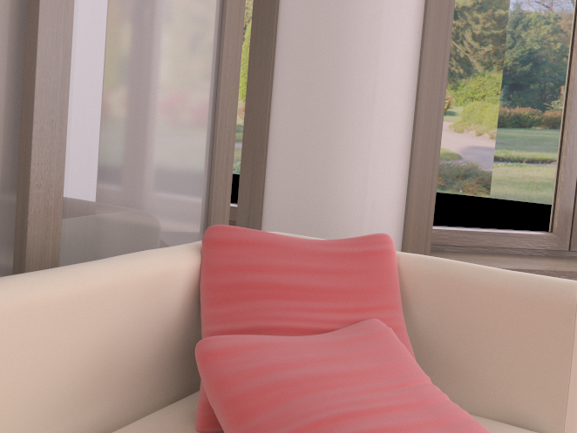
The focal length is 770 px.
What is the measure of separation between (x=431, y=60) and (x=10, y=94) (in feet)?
6.66

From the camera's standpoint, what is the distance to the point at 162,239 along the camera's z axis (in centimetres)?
205

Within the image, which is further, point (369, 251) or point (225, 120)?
point (225, 120)

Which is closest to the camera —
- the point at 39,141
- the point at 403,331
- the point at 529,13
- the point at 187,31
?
the point at 39,141

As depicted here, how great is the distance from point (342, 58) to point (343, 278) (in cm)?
169

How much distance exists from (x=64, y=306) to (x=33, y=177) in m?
0.35

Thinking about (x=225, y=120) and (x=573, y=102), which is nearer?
(x=225, y=120)

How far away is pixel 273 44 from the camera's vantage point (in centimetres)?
337

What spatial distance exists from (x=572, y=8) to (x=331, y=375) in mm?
2924

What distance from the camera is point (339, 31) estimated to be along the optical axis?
10.7 ft

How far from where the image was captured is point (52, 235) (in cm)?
167

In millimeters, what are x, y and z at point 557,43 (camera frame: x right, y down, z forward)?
(1297, -834, 3733)

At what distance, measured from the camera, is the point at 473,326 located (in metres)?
1.81

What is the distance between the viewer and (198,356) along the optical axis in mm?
1447

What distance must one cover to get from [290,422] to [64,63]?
88 cm

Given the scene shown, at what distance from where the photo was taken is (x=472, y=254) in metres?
3.73

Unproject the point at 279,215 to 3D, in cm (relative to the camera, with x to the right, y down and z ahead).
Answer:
(-4, 0, 345)

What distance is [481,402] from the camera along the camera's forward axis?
1.82m

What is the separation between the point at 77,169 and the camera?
173 centimetres

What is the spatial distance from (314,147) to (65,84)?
71.2 inches

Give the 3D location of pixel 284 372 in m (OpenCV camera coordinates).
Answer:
(-0.01, 0.28, 1.43)

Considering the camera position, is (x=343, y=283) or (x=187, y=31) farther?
(x=187, y=31)

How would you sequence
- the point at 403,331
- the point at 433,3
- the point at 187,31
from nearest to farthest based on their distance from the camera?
the point at 403,331 → the point at 187,31 → the point at 433,3
